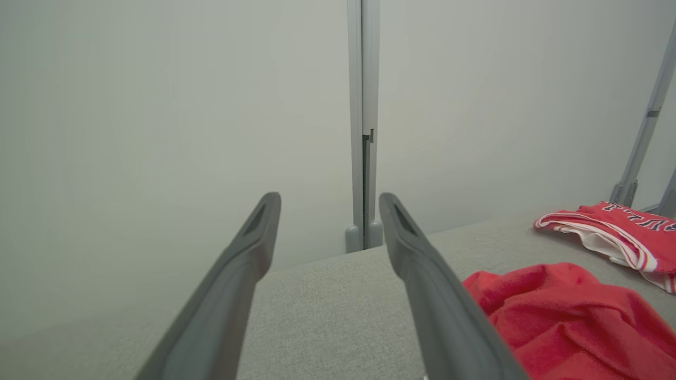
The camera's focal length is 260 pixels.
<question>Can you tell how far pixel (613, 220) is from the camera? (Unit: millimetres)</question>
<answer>397 millimetres</answer>
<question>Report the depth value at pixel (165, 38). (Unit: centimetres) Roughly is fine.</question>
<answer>45 centimetres</answer>
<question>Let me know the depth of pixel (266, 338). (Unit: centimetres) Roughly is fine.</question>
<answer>28 centimetres</answer>
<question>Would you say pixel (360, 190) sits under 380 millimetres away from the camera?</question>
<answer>no</answer>
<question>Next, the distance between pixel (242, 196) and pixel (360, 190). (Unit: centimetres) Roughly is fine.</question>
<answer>29 centimetres</answer>
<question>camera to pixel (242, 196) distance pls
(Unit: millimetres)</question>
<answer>591 millimetres</answer>
